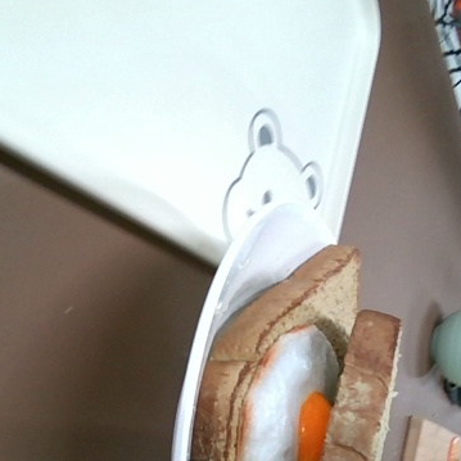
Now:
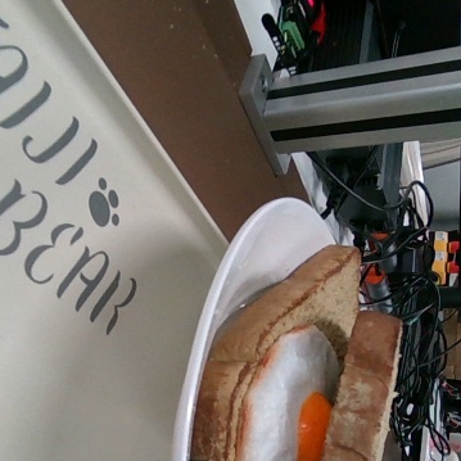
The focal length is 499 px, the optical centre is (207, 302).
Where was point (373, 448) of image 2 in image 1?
moved
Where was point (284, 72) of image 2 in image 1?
out of view
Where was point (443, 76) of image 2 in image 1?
out of view
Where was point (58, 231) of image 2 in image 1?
out of view
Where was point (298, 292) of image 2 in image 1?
moved
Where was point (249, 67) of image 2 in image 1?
out of view
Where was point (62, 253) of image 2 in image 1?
out of view
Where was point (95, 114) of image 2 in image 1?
out of view
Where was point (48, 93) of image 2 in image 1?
out of view
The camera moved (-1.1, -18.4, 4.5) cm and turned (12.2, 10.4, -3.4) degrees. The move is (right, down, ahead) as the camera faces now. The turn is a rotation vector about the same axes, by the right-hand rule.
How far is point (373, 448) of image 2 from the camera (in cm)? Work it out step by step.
Match in image 1: it moved, so can't triangulate
Depth by eye ≈ 17.0 cm
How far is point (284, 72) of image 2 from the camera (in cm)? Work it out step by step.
Match in image 1: out of view, so can't triangulate
Depth by eye ≈ 39.9 cm
